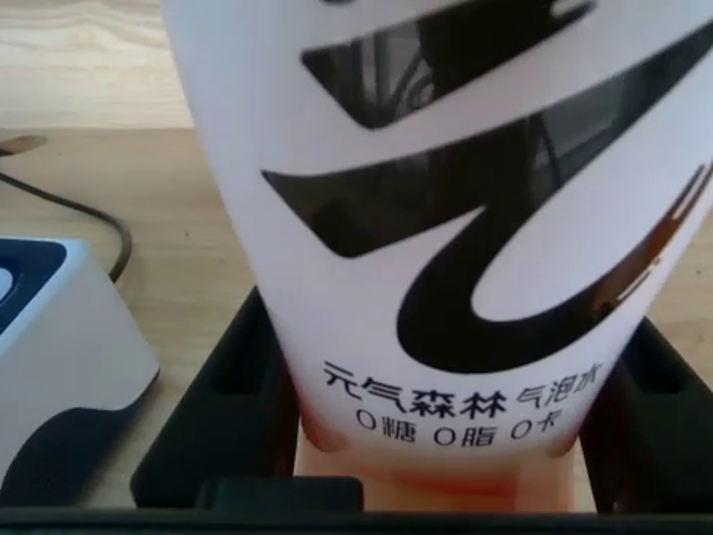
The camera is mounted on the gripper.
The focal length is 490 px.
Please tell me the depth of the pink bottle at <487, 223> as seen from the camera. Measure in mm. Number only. 49
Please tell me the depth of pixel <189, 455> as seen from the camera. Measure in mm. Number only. 72
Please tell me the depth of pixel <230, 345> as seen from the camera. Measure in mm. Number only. 91
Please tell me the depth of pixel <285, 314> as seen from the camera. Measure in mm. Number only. 70
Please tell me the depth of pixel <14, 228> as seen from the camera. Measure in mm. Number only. 323
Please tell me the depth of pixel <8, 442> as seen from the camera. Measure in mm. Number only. 134
